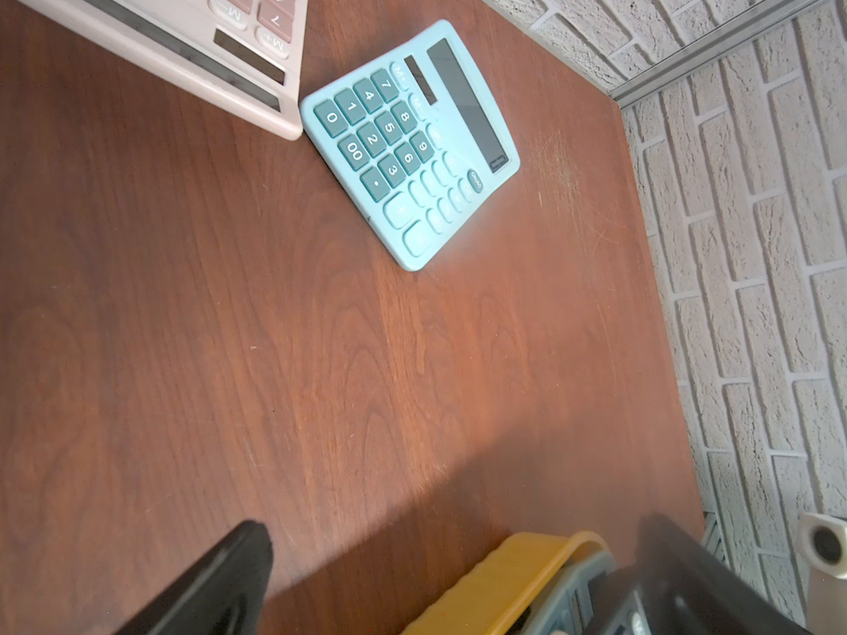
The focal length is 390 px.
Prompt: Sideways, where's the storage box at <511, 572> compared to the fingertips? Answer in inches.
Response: Just about 1.3 in to the right.

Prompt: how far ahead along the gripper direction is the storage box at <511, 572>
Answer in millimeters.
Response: 84 mm forward.

